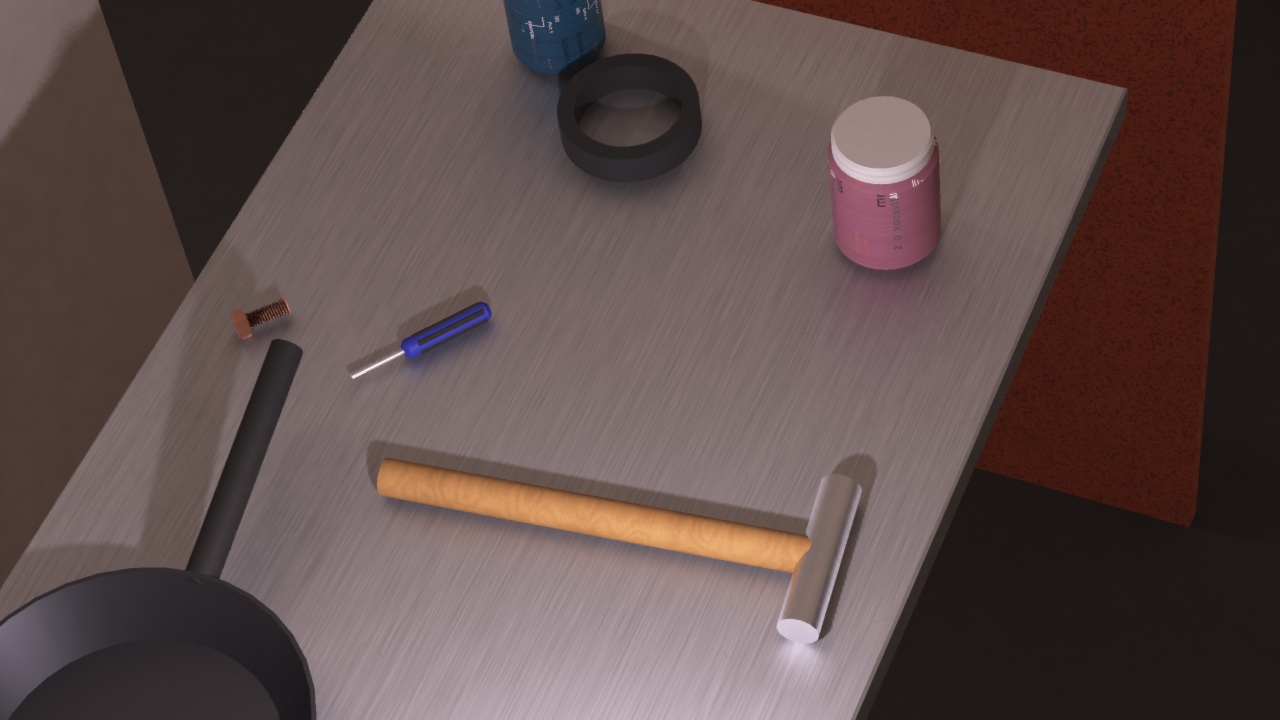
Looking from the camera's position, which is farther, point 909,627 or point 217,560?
point 909,627

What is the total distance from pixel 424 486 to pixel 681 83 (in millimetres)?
372

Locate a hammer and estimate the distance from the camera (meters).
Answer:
[659, 528], 1.890 meters

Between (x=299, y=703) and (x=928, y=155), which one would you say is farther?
(x=928, y=155)

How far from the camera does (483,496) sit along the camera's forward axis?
6.297 feet

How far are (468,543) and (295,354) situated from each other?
0.166m

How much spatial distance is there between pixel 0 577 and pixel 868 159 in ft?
3.426

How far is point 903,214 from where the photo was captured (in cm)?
197.8

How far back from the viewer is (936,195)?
78.50 inches

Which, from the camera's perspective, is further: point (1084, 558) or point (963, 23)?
point (1084, 558)

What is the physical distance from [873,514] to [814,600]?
0.090 metres

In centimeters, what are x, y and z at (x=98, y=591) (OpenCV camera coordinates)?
(-33.8, 14.4, 188.7)

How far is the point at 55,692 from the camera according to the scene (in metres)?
1.884

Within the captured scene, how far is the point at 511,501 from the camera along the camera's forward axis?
1.915 meters

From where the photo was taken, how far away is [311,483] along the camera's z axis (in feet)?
6.456

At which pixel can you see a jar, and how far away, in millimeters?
(884, 183), 1956 millimeters

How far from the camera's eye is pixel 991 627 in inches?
113.47

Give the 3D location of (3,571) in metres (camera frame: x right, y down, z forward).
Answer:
(-0.558, 0.186, 2.653)

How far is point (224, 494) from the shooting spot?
6.238 ft
